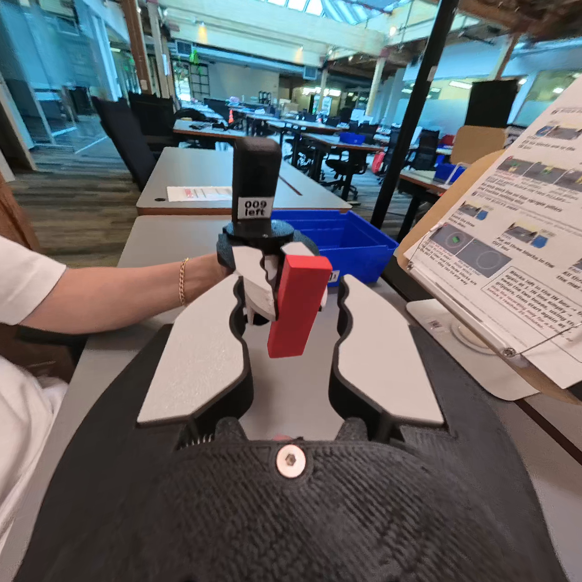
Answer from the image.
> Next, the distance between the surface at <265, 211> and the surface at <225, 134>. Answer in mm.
2859 mm.
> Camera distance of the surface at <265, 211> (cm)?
27.8 cm.
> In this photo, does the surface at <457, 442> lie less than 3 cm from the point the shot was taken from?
No.
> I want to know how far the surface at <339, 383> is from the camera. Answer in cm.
7.1 cm.
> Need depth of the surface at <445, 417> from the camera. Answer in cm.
6.2 cm.
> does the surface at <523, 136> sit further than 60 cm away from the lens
No.
